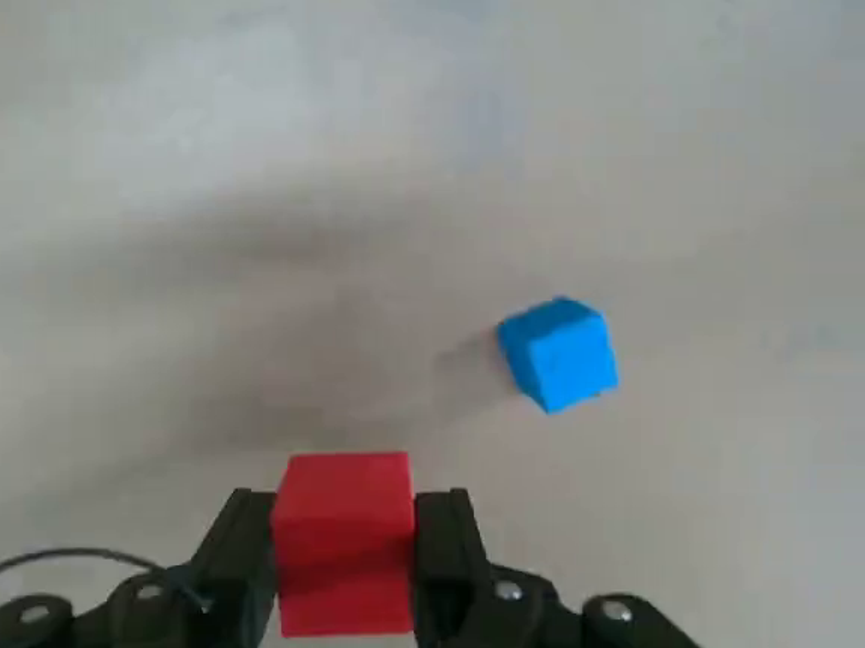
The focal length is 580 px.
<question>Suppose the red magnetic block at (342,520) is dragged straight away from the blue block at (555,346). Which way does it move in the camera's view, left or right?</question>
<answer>Left</answer>
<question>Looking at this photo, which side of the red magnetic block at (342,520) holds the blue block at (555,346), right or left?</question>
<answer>Right</answer>
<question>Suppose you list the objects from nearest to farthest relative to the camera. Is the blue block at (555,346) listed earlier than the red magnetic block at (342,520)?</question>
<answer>No</answer>
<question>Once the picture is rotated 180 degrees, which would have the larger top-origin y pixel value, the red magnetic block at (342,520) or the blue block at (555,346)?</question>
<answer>The blue block</answer>
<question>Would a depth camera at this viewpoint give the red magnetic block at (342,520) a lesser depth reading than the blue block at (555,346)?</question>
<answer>Yes</answer>
